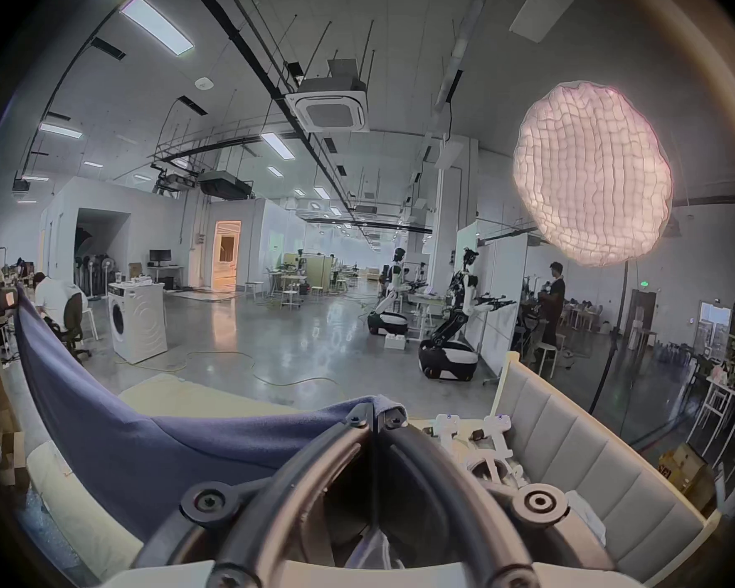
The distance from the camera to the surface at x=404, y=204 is 7.778 m.
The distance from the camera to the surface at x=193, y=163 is 5.489 m.
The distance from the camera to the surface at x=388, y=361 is 3.011 m.
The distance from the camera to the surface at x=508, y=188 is 6.204 m.
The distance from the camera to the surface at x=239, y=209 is 6.527 m.
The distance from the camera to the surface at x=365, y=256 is 7.641 m.
